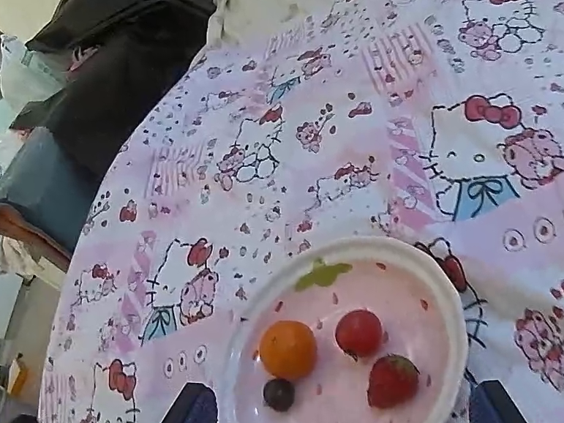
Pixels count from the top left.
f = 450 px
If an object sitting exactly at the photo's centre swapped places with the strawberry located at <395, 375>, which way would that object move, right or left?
right
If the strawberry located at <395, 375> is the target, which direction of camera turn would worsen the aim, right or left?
left
